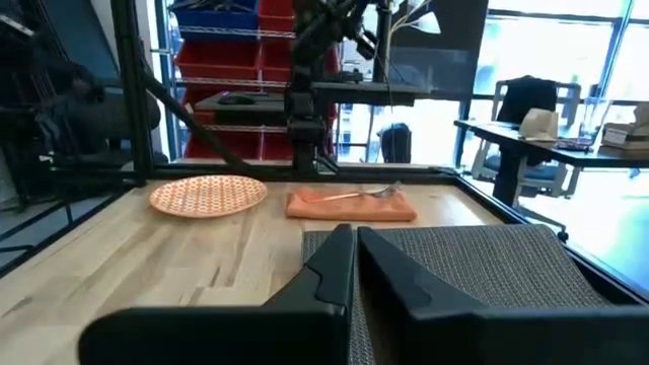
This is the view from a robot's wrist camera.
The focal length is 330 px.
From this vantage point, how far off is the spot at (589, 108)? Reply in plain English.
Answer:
The depth is 1422 millimetres.
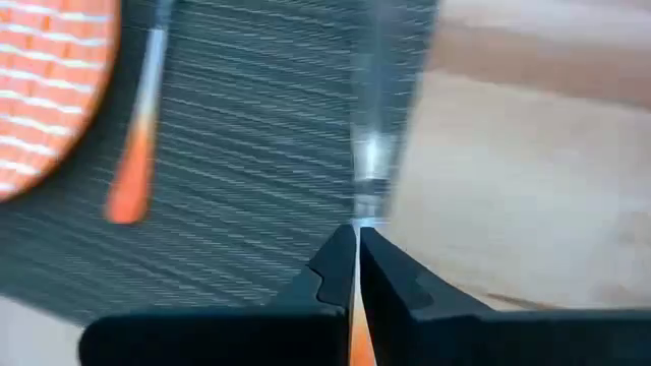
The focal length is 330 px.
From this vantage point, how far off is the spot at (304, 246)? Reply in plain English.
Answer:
The depth is 167 millimetres.
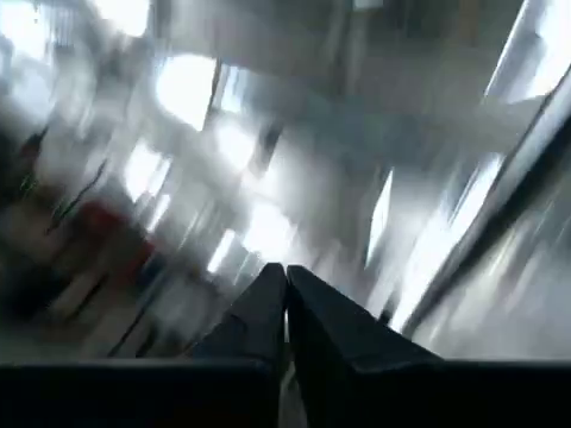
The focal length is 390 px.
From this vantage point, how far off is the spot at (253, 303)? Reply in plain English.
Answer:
The depth is 79 millimetres.
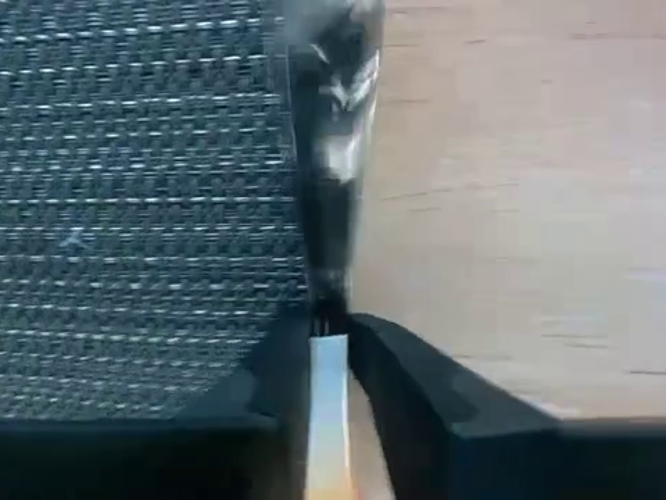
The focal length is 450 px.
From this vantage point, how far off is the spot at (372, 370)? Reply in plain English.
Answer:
The depth is 89 millimetres.
